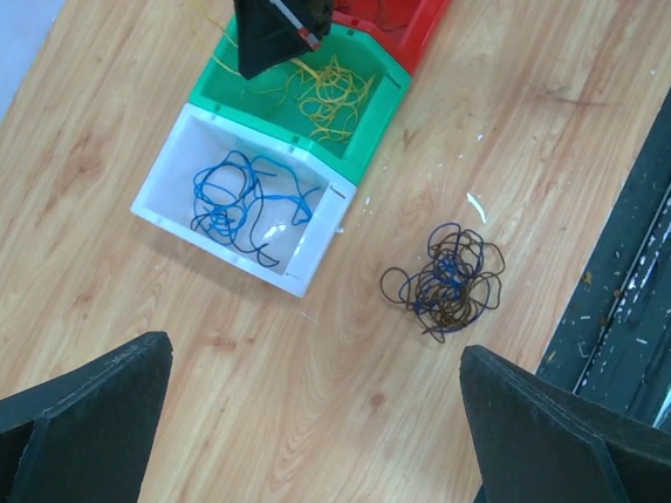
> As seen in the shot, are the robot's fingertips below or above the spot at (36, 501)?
The robot's fingertips appear above the spot at (36, 501) in the shot.
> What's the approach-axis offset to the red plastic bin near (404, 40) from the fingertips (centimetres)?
41.0 centimetres or so.
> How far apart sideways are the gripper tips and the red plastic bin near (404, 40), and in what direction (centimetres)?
It comes to 7.8 centimetres right.
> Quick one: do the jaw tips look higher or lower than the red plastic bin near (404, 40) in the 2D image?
The jaw tips are lower in the 2D image.
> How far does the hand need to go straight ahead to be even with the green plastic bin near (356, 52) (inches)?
15.6 inches or so.
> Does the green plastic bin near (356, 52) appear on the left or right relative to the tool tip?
Right, judging by the image.
